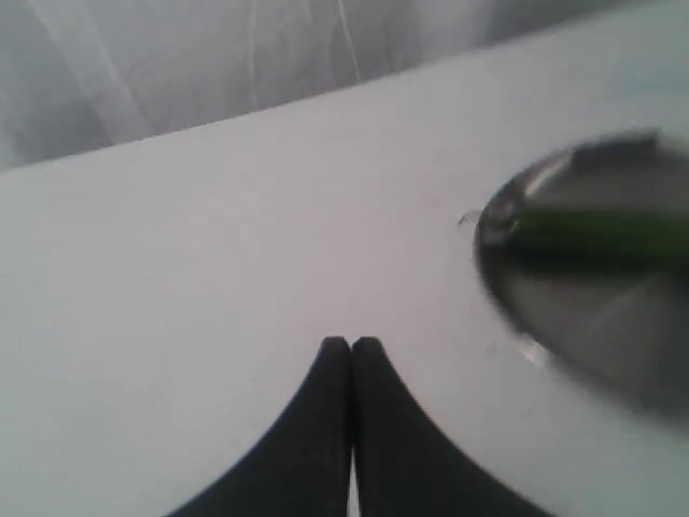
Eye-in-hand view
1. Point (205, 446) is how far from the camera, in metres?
Maybe 0.313 metres.
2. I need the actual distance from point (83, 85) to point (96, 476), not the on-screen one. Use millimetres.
My estimate is 559 millimetres.
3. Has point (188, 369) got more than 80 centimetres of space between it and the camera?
no
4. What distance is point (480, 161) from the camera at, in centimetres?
It's roughly 49.3 centimetres from the lens.
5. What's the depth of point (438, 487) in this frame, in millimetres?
Point (438, 487) sits about 64 millimetres away.
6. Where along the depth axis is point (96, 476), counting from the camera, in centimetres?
Roughly 30.6 centimetres.
